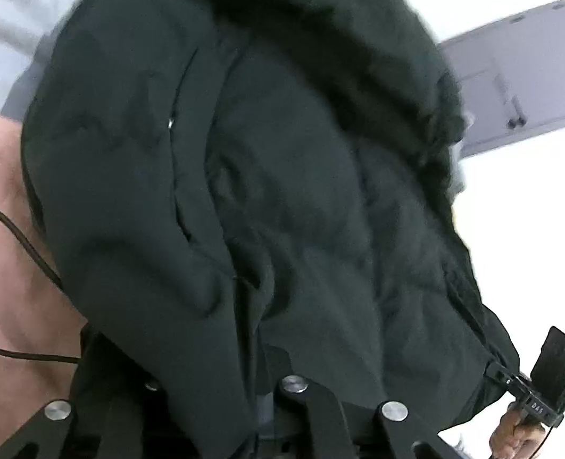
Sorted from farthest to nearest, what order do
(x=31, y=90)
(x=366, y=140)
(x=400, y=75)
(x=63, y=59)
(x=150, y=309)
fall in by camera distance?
(x=366, y=140)
(x=400, y=75)
(x=31, y=90)
(x=63, y=59)
(x=150, y=309)

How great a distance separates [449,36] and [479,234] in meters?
1.366

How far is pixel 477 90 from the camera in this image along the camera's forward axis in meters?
1.540

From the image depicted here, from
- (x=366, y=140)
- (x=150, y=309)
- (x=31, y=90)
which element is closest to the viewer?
(x=150, y=309)

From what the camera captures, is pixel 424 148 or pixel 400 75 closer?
pixel 400 75

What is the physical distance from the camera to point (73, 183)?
87mm

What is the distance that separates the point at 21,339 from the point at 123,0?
0.197m

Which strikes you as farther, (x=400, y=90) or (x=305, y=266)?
(x=400, y=90)

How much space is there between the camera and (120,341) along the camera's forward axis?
0.071m

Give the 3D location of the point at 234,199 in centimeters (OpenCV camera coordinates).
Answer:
(-2.6, -1.7, 17.6)

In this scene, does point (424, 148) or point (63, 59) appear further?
point (424, 148)

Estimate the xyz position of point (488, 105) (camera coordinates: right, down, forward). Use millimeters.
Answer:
(1185, -683, 1473)

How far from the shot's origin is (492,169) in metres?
1.395

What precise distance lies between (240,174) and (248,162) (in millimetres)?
11

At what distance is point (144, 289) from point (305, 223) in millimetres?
140

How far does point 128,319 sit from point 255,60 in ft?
0.739

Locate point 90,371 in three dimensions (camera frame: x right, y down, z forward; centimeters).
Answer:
(-5.1, 4.0, 7.2)

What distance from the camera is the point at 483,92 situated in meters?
1.505

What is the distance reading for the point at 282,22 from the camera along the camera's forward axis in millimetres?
249

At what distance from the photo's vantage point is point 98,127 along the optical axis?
0.344 feet

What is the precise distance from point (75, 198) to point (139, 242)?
0.089 ft

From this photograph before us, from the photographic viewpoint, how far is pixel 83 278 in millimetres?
75

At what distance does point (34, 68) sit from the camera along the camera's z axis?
0.452 feet
